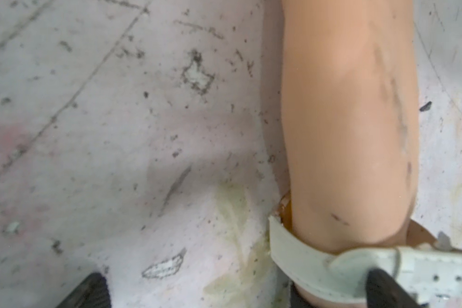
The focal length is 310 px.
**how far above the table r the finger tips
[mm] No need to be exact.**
23

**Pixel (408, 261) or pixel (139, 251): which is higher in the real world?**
pixel (408, 261)

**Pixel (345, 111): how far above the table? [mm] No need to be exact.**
35

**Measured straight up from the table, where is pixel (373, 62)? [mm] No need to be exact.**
37

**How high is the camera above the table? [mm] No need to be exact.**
91

